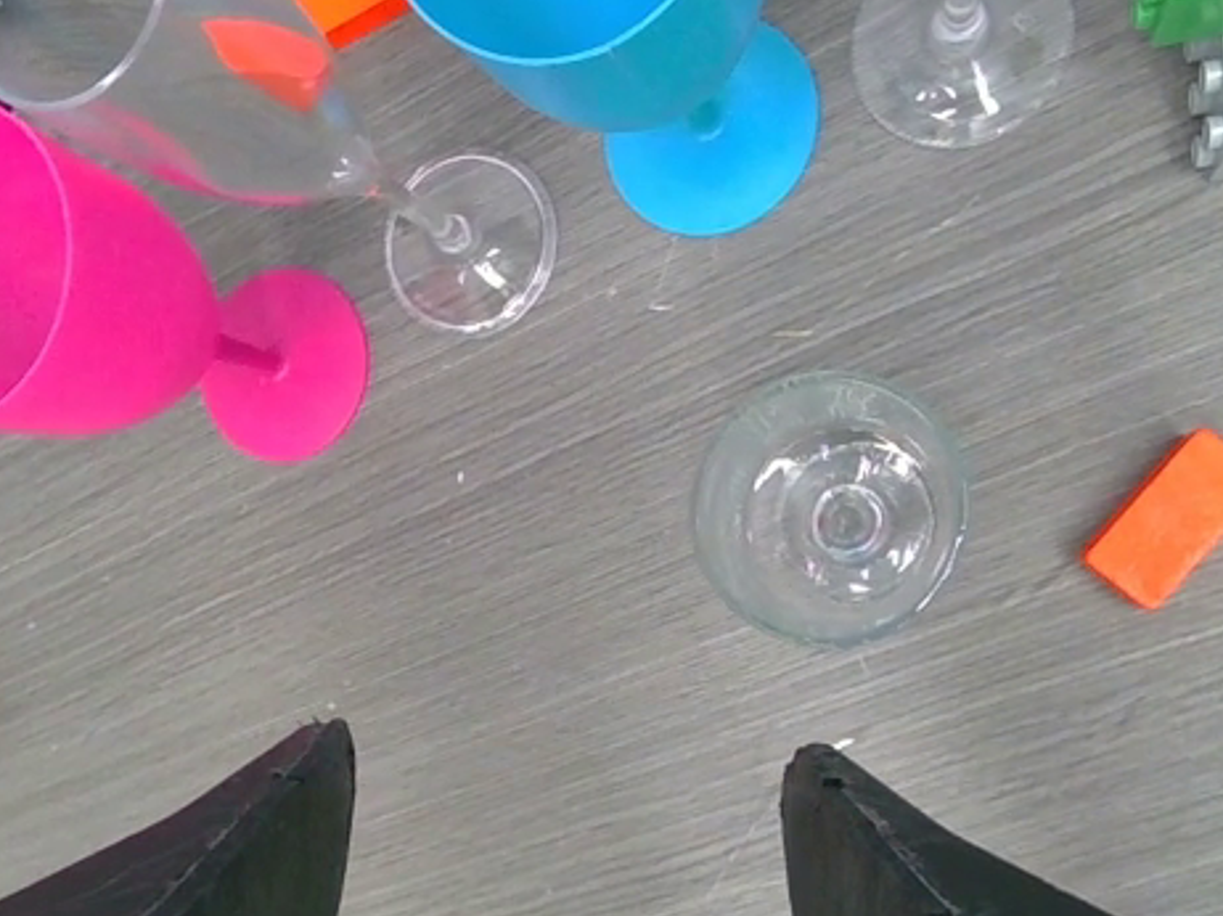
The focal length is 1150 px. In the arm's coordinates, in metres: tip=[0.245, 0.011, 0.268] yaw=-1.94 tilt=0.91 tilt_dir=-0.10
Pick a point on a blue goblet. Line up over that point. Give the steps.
Blue goblet: at (657, 64)
Spot straight below the gripper: (813, 660)
Offset right in the picture: about -0.016 m
Offset up in the picture: about 0.138 m
Picture right, in the arm's axes = (cos(yaw), sin(yaw)) = (cos(-1.94), sin(-1.94)) = (-0.361, -0.933)
Picture up, in the arm's axes = (-sin(yaw), cos(yaw)) = (0.933, -0.361)
Move = offset right * picture right + offset up * picture up = -0.016 * (-0.361, -0.933) + 0.138 * (0.933, -0.361) = (0.135, -0.035) m
Target = tip + move = (0.245, 0.011) + (0.135, -0.035) = (0.380, -0.024) m
Distance to move = sqrt(0.135^2 + (-0.035)^2) = 0.139 m
Already lined up (within 0.02 m)? 0.139 >= 0.02, so no
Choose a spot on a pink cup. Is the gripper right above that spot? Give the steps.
Pink cup: at (19, 303)
Spot straight below the gripper: (813, 660)
Offset right in the picture: about -0.219 m
Offset up in the picture: about 0.107 m
Picture right, in the arm's axes = (cos(yaw), sin(yaw)) = (cos(-1.94), sin(-1.94)) = (-0.361, -0.933)
Picture up, in the arm's axes = (-sin(yaw), cos(yaw)) = (0.933, -0.361)
Move = offset right * picture right + offset up * picture up = -0.219 * (-0.361, -0.933) + 0.107 * (0.933, -0.361) = (0.179, 0.166) m
Target = tip + move = (0.245, 0.011) + (0.179, 0.166) = (0.424, 0.177) m
Distance to move = sqrt(0.179^2 + 0.166^2) = 0.244 m
Lined up (within 0.02 m)? 0.244 >= 0.02, so no
